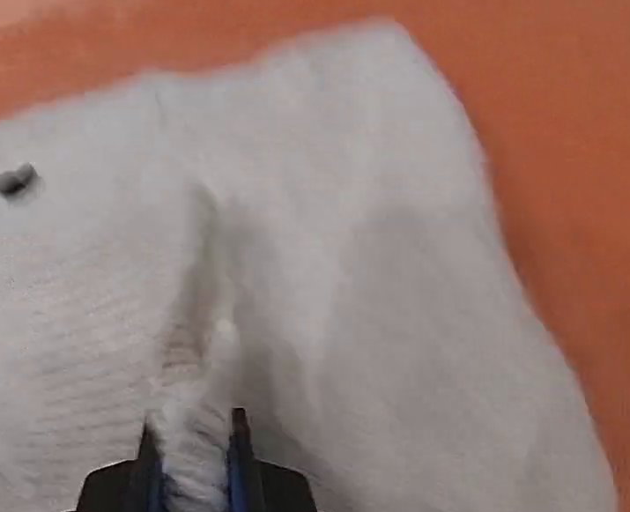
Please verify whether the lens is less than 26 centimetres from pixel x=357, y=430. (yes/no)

yes

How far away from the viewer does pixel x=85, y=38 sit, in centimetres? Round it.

The depth is 33 centimetres.

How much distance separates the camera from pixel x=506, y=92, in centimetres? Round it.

I'd estimate 21 centimetres.

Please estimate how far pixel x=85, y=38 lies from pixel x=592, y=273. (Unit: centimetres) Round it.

I'd say 33 centimetres.

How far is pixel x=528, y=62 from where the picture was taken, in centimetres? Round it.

22 centimetres, roughly.

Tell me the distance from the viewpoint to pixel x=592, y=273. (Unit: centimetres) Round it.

About 15 centimetres.

